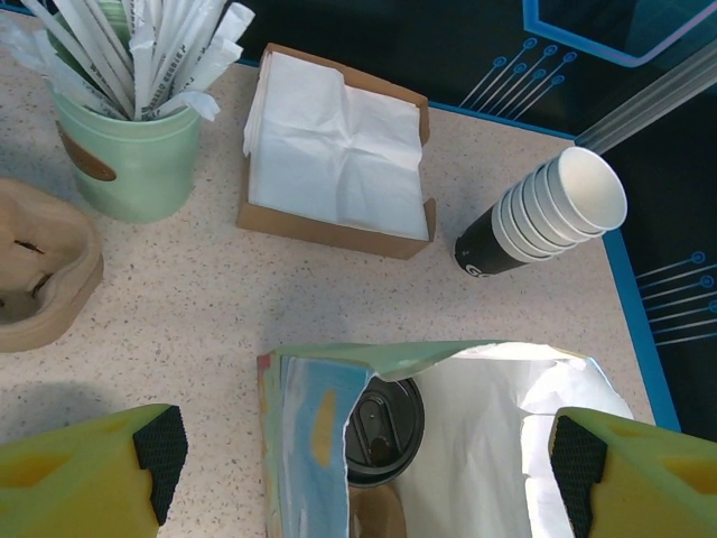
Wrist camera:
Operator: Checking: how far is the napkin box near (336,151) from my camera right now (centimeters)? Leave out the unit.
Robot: 48.5
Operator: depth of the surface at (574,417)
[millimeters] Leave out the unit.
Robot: 83
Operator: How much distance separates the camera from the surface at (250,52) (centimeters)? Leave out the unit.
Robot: 54.2
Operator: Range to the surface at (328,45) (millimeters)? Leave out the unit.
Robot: 547
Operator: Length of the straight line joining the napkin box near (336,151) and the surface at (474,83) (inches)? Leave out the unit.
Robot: 11.2
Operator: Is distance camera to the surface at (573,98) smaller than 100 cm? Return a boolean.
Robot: true
